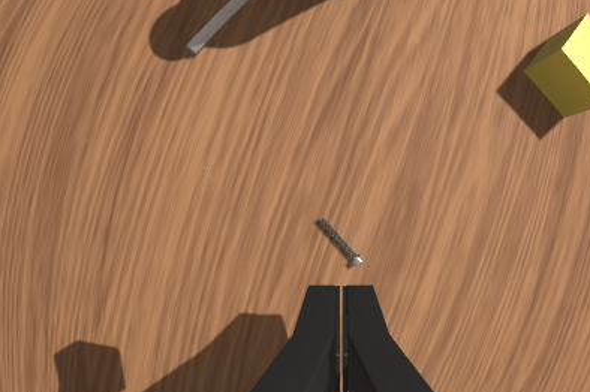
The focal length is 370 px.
how far is the cube off the gripper line vertically in the hand cam
(A) down: 0.086 m (B) up: 0.086 m
B
Where is the driver bit vertically relative to where my hand is pointing, in the wrist camera image?
(A) up: 0.104 m (B) down: 0.104 m
A
Identify the one nearer the gripper fingertips: pixel (131, 267) or the bolt.
(A) the bolt (B) pixel (131, 267)
A
how far away is the cube from the camera in this shot
(A) 0.036 m (B) 0.137 m (C) 0.088 m (D) 0.056 m
B
If we only count the gripper's forward direction, how far is the driver bit from the fingertips?
(A) 0.147 m (B) 0.069 m (C) 0.032 m
B
Lateral offset direction of the cube relative to the TCP: left or right?
(A) left (B) right
B
How far sideways must you move the gripper to be aligned with the driver bit?
(A) left: 0.055 m (B) right: 0.055 m
A
